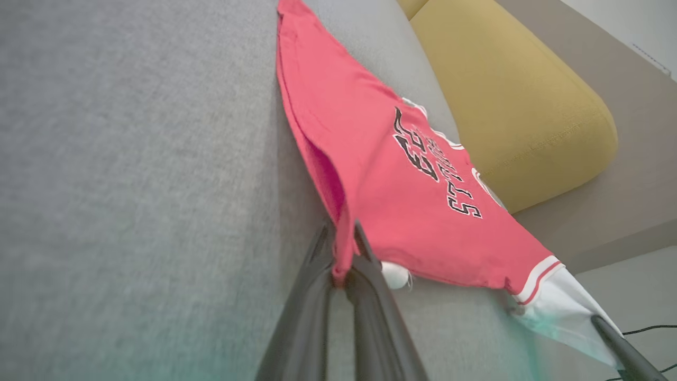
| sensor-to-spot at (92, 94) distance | 10.2 cm |
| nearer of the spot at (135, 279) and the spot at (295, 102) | the spot at (135, 279) |
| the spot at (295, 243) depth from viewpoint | 13.8 cm |
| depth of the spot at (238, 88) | 16.1 cm |
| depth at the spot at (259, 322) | 11.0 cm |
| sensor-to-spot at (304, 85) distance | 20.0 cm |
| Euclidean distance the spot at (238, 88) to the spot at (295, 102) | 3.7 cm |
